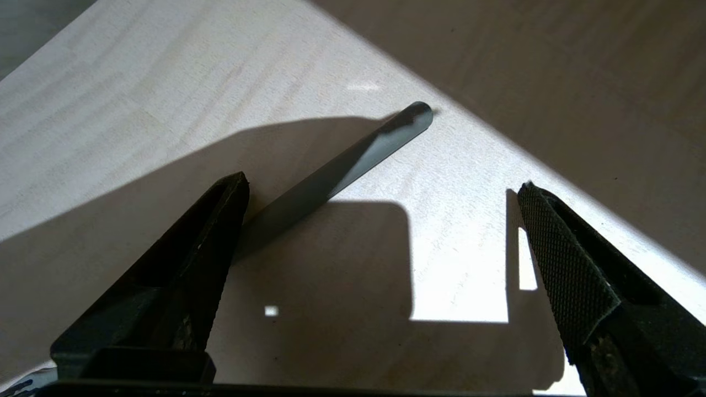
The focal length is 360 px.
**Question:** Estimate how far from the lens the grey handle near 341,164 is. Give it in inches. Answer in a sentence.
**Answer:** The grey handle near 341,164 appears at a camera distance of 5.3 in.

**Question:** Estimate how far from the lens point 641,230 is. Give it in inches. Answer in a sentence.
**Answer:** Point 641,230 appears at a camera distance of 5.4 in.

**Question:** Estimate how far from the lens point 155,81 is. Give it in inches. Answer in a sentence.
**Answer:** Point 155,81 appears at a camera distance of 5.6 in.

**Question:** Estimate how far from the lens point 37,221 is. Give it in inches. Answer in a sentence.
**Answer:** Point 37,221 appears at a camera distance of 5.1 in.

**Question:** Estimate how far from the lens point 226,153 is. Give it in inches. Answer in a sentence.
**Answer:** Point 226,153 appears at a camera distance of 5.3 in.

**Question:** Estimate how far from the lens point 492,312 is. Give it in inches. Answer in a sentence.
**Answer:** Point 492,312 appears at a camera distance of 5.1 in.

